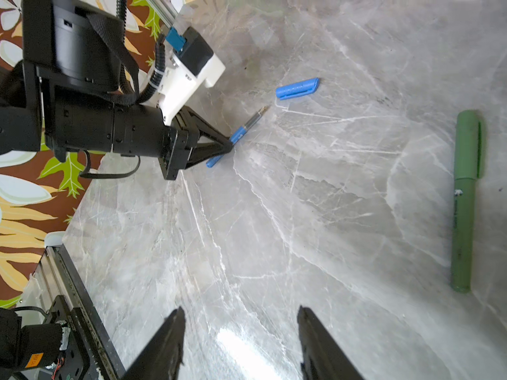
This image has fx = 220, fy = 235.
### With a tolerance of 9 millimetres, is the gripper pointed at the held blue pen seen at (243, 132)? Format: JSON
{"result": false}

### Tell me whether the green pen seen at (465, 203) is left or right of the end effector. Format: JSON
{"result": "right"}

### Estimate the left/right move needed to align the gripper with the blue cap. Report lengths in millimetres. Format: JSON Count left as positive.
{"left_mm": -77}

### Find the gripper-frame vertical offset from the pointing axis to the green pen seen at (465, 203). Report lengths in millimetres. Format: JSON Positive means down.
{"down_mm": -7}

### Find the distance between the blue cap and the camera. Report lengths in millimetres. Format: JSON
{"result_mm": 296}

